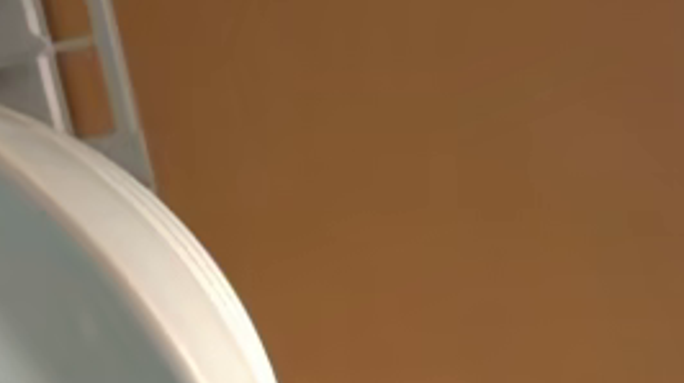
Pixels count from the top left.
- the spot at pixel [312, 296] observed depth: 55.8 cm
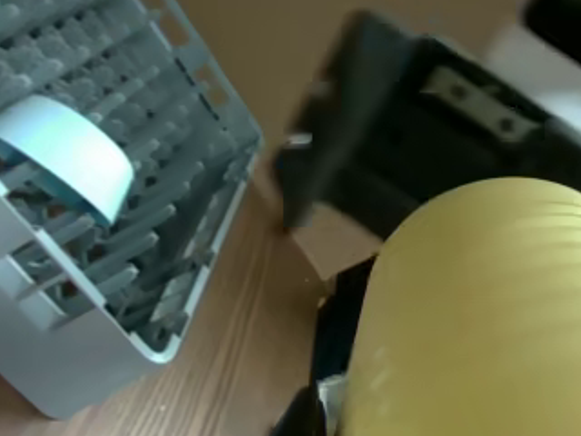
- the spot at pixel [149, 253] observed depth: 60.0 cm
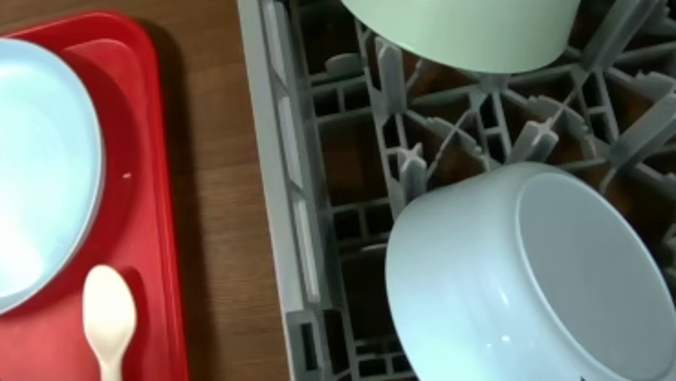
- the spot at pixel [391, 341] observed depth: 30.9 cm
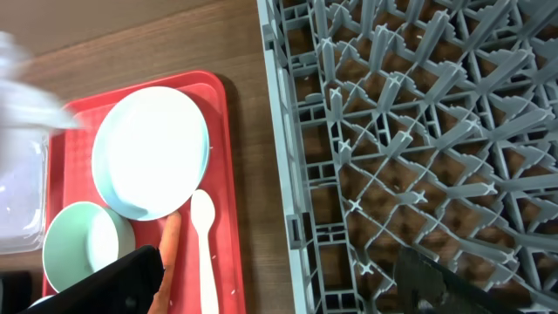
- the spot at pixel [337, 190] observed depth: 33.1 cm
